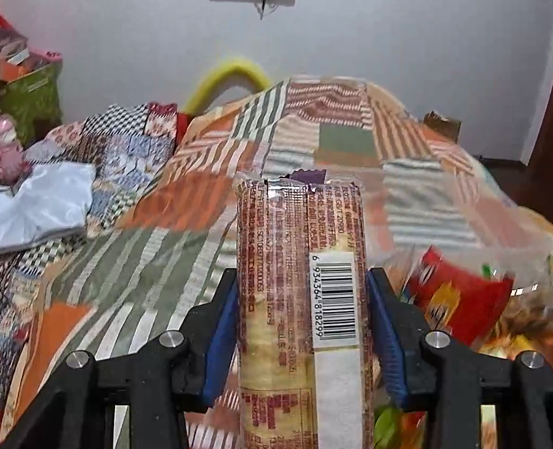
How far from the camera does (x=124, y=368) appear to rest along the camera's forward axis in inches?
2.79

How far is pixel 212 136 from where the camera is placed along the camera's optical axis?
0.635 m

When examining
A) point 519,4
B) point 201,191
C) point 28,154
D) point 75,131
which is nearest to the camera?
point 201,191

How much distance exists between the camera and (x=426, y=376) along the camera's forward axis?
0.215 ft

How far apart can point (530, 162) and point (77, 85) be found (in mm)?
3005

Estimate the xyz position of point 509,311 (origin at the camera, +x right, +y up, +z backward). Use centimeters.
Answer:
(19.9, -8.2, -22.6)

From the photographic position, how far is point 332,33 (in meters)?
1.412

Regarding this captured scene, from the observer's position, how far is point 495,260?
0.243m

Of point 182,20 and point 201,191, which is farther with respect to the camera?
point 182,20

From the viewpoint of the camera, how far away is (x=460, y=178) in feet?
1.779

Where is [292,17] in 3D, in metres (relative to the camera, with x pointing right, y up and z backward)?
(0.058, 0.984, -1.351)

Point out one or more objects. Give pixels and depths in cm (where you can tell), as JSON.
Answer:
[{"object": "clear plastic box", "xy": [481, 245]}, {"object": "patchwork blanket", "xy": [144, 255], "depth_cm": 33.3}, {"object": "long clear-wrapped cracker roll", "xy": [300, 329]}]

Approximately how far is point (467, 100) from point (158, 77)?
1.796 meters

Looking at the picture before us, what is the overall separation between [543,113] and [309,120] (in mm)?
2177

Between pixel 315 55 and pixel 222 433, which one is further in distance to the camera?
pixel 315 55

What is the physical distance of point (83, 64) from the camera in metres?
1.349

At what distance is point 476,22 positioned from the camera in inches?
53.80

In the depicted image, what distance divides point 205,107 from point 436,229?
142.5cm
